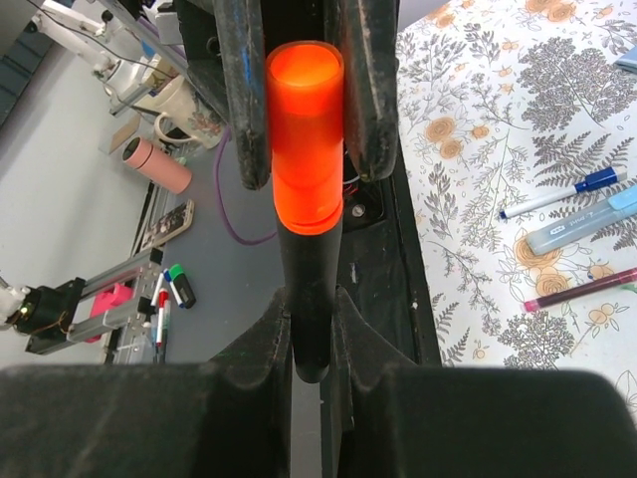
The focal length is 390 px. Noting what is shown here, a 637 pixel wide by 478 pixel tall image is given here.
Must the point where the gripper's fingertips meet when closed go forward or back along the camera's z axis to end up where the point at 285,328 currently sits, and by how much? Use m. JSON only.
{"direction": "back", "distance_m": 0.049}

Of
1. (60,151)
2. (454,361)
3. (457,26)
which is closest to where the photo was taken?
(454,361)

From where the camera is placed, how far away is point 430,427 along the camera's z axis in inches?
1.24

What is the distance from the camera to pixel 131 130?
7.764 feet

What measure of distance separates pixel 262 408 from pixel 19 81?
281.2 cm

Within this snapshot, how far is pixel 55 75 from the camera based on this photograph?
236.9cm

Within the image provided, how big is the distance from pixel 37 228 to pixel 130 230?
1.768ft

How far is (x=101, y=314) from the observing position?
2.666 ft

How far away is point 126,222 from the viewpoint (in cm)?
249.0

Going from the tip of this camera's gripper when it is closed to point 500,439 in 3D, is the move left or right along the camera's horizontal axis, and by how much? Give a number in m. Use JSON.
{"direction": "right", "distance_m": 0.016}

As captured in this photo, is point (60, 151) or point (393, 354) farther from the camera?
point (60, 151)

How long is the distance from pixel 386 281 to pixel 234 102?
41.7 centimetres

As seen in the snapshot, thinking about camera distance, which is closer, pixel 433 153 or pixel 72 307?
pixel 433 153

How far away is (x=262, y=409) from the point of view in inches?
1.95

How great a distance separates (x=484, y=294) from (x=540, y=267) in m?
0.06

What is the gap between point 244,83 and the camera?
65 millimetres

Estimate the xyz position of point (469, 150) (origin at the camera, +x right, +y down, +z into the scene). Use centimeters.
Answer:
(18.4, -11.3, 47.5)

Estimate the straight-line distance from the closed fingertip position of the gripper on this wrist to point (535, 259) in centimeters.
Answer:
31.0

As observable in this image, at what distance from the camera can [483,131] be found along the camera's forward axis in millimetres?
476

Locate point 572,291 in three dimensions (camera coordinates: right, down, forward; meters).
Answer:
(0.222, 0.042, 0.339)

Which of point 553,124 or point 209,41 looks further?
point 553,124

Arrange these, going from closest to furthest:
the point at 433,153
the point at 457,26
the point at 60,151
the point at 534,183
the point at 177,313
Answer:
the point at 534,183 < the point at 433,153 < the point at 457,26 < the point at 177,313 < the point at 60,151

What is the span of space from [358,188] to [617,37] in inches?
13.18

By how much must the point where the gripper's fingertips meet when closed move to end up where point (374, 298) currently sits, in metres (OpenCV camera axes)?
(0.068, 0.046, 0.315)

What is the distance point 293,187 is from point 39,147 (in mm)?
2653

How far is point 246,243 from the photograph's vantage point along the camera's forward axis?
2.136ft

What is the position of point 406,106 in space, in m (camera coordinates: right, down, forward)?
(0.129, -0.202, 0.574)
